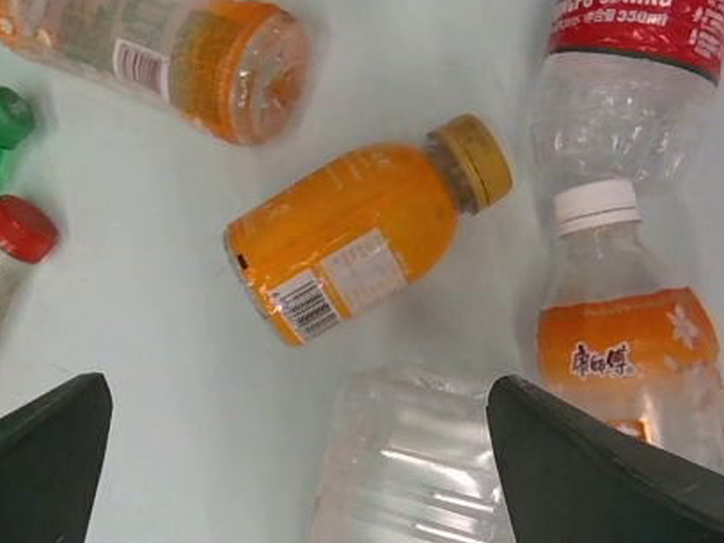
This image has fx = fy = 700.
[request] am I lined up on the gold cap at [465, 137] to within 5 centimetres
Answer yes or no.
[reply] No
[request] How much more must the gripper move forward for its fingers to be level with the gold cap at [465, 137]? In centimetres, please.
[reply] 15.1 centimetres
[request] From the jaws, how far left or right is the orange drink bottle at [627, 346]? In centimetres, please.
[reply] Right 11.3 centimetres
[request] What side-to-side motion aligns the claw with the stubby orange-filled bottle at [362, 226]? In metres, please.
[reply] Right 0.025 metres
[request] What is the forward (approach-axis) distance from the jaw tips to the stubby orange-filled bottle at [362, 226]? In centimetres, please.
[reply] 11.6 centimetres
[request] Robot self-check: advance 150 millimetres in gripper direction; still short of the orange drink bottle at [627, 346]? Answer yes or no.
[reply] No
